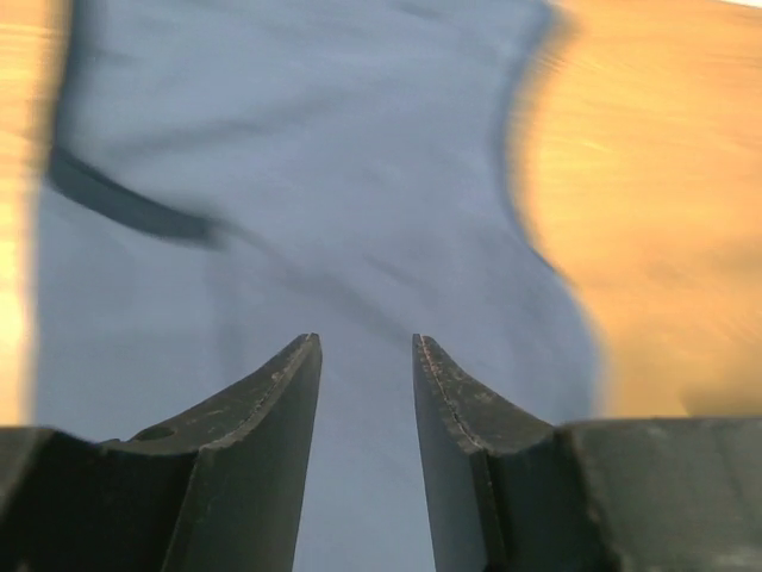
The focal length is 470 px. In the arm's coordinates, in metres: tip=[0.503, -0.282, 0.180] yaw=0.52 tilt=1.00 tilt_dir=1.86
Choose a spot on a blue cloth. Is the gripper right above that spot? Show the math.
Blue cloth: at (329, 130)
Going straight down, the gripper lands at: (293, 335)
Gap right in the picture ≈ 0.022 m
Gap up in the picture ≈ 0.137 m
Picture right, in the arm's axes = (cos(yaw), sin(yaw)) = (cos(0.52), sin(0.52)) = (0.868, 0.497)
Picture up, in the arm's axes = (-sin(yaw), cos(yaw)) = (-0.497, 0.868)
Move = gap right * picture right + gap up * picture up = 0.022 * (0.868, 0.497) + 0.137 * (-0.497, 0.868) = (-0.049, 0.130) m
Target = tip + move = (0.503, -0.282) + (-0.049, 0.130) = (0.454, -0.152) m
Length of the move = sqrt((-0.049)^2 + 0.130^2) = 0.139 m
Lined up (within 0.02 m)? 0.139 >= 0.02, so no
